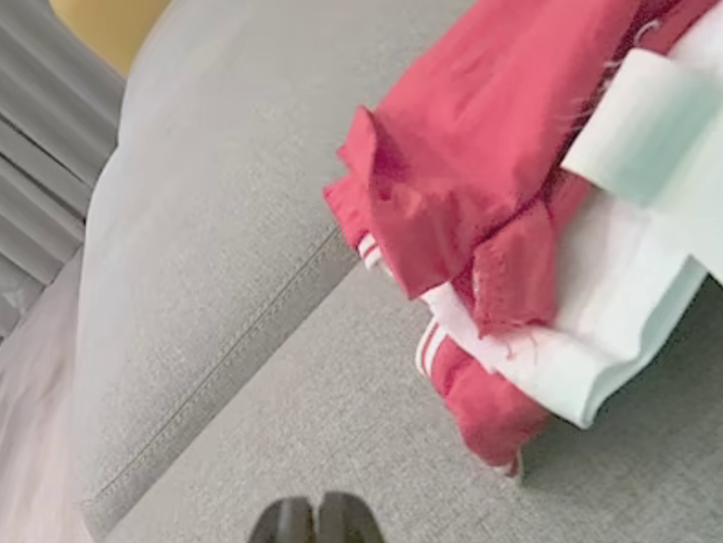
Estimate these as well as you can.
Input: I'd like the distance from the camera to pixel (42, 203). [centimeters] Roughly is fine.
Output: 370 centimeters
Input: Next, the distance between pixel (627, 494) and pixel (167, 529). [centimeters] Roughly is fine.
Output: 22 centimeters
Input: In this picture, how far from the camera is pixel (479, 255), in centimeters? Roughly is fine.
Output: 20 centimeters
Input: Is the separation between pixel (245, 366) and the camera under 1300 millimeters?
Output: yep
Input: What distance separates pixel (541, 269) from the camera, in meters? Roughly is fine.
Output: 0.19 meters
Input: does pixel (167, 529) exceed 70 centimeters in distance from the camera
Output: nope
